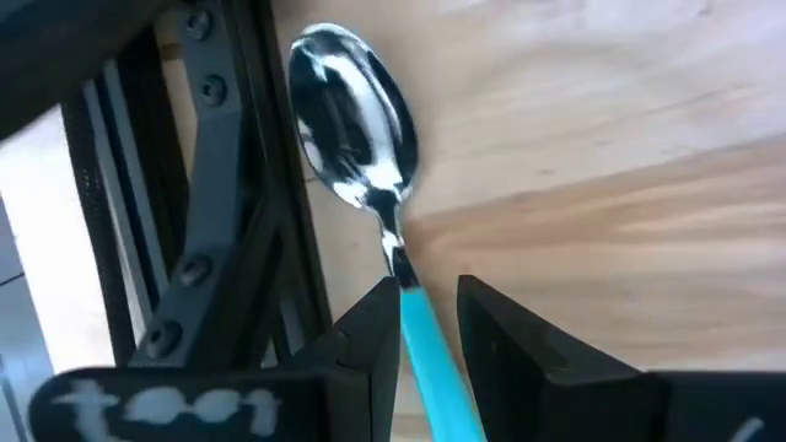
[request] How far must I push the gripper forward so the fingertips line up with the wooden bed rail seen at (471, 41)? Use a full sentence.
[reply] I can't find the wooden bed rail in this picture.
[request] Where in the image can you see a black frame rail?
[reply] (233, 184)
